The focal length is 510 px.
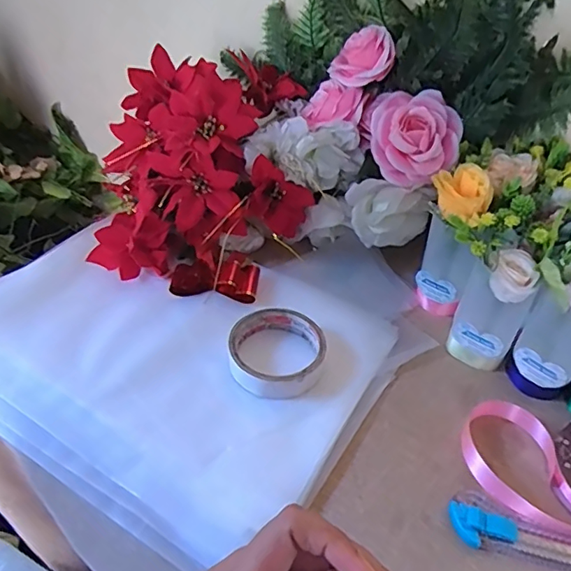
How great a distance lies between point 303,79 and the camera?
630 mm

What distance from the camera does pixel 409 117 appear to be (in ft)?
1.67

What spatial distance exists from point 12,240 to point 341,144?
2.372 ft

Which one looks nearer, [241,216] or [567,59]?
[567,59]

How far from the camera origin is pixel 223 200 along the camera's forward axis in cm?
55.4

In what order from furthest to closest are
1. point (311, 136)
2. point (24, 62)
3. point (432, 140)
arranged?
point (24, 62) > point (311, 136) > point (432, 140)

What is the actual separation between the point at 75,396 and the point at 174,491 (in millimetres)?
122

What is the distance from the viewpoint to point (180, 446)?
40.3 centimetres

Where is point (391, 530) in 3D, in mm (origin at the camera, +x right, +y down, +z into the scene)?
(76, 177, 375)

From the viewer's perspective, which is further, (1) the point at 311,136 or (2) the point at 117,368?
(1) the point at 311,136

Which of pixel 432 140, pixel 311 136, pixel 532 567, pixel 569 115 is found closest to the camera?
pixel 532 567

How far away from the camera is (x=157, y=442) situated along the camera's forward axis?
405mm

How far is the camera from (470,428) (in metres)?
0.43

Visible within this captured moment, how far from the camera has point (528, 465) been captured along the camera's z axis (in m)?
0.42

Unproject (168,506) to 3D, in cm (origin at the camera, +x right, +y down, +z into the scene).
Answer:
(-8.4, 15.9, 37.5)

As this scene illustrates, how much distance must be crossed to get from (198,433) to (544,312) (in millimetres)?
311

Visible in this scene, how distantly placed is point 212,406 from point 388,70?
0.39 meters

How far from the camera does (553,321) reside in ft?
1.46

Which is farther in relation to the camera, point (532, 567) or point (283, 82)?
point (283, 82)

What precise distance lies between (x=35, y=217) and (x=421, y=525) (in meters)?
1.00

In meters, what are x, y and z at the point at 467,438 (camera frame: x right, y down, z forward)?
(0.152, 0.127, 0.429)

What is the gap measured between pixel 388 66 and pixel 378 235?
180mm

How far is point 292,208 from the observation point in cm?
57.2
